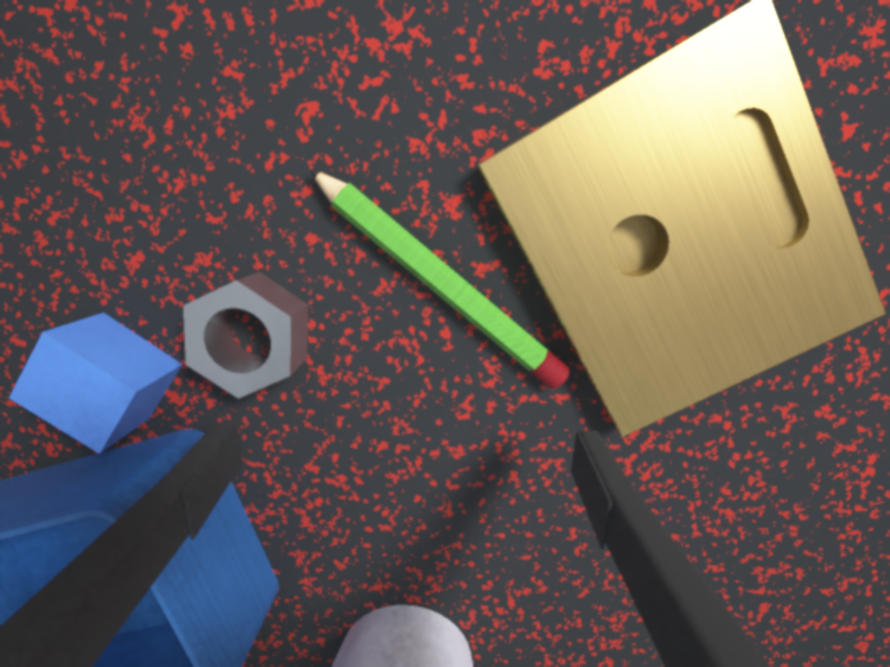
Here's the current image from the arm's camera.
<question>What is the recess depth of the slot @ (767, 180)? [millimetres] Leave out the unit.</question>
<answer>4</answer>
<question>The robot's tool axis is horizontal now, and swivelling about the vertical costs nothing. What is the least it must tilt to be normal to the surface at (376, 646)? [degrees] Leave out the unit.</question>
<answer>9</answer>
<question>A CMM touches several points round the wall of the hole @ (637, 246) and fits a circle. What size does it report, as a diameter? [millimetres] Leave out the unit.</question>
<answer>21</answer>
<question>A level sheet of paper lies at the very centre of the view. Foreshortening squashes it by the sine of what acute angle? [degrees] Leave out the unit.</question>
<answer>74</answer>
